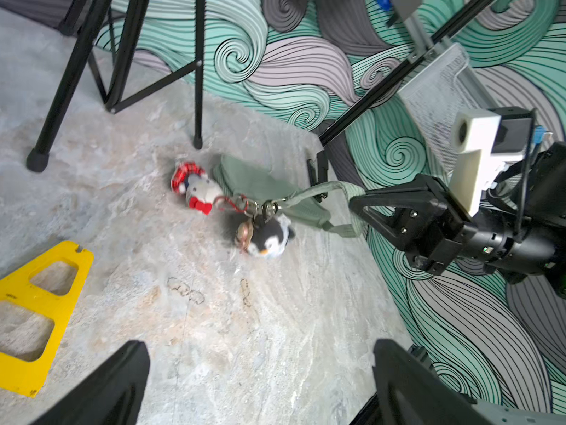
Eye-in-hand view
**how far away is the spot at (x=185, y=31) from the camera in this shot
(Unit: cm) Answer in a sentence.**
The camera sees the spot at (x=185, y=31) at a depth of 47.4 cm.

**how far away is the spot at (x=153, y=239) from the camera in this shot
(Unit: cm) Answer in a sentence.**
The camera sees the spot at (x=153, y=239) at a depth of 32.4 cm.

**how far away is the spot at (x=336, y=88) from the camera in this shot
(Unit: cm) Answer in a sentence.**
The camera sees the spot at (x=336, y=88) at a depth of 78.0 cm.

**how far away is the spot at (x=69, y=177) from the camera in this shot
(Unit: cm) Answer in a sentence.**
The camera sees the spot at (x=69, y=177) at a depth of 28.3 cm.

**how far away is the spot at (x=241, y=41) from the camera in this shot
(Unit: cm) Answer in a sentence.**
The camera sees the spot at (x=241, y=41) at a depth of 54.2 cm.

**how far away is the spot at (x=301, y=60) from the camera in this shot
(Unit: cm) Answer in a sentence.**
The camera sees the spot at (x=301, y=60) at a depth of 64.8 cm.

